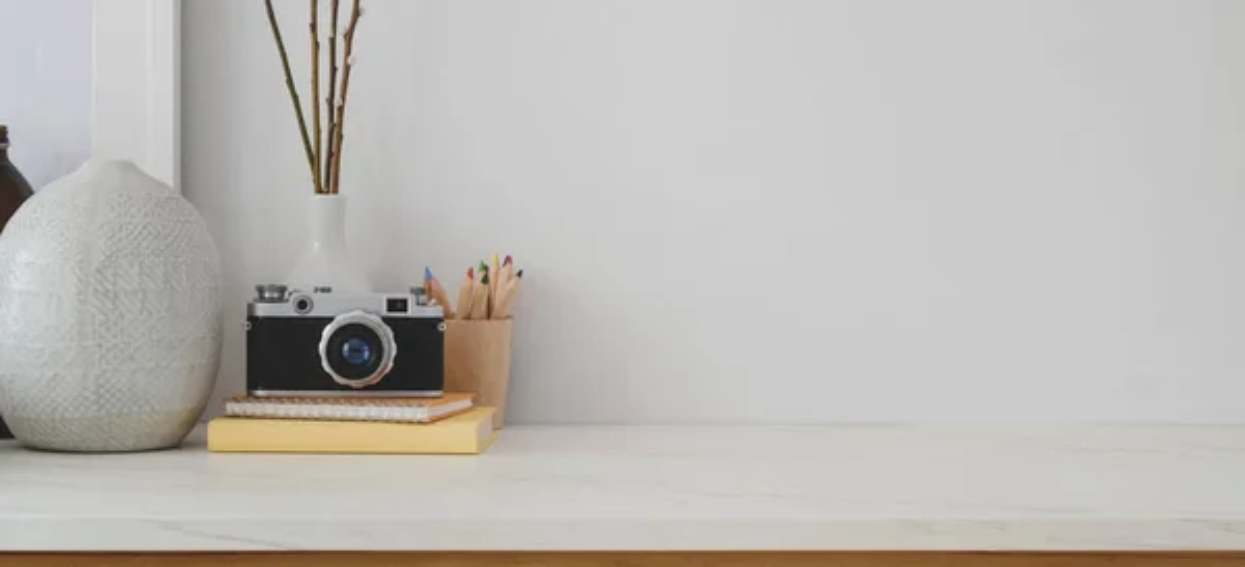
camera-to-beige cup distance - 166cm
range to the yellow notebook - 153cm
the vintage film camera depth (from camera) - 157cm
